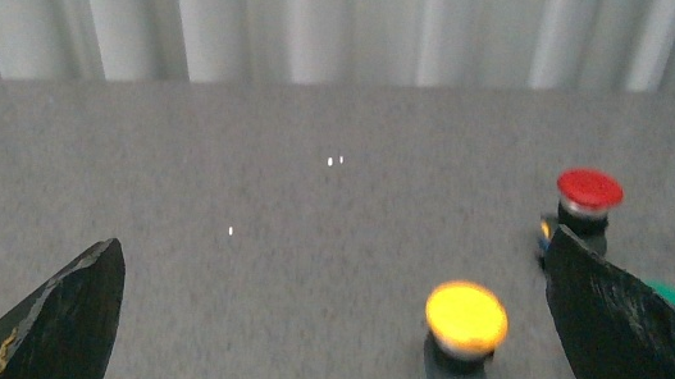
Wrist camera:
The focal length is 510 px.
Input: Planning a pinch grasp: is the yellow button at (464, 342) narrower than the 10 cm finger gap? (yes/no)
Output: Yes
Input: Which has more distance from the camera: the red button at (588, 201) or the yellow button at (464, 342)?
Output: The red button
